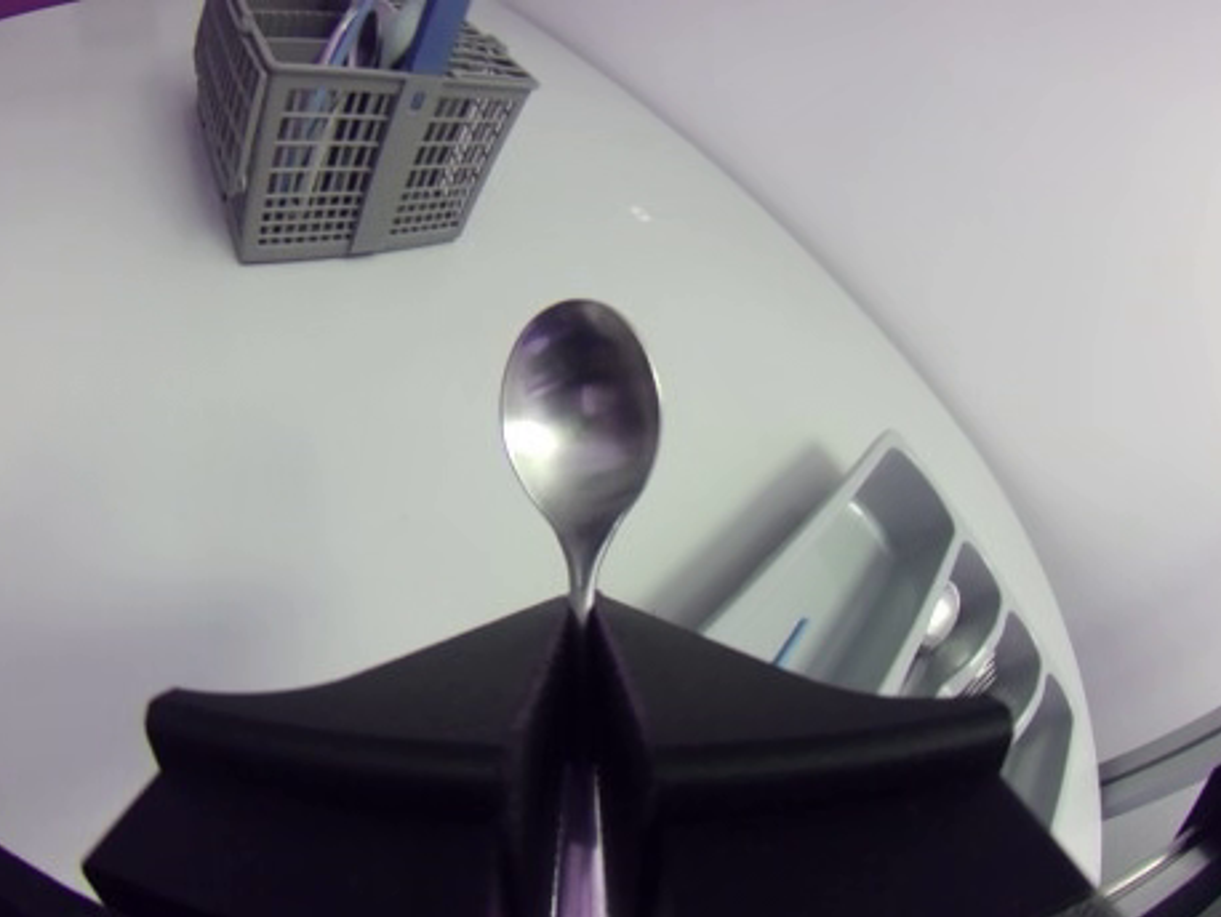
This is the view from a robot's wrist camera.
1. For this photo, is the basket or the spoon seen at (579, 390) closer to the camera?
The spoon
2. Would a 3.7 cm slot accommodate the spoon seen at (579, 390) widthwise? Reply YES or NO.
YES
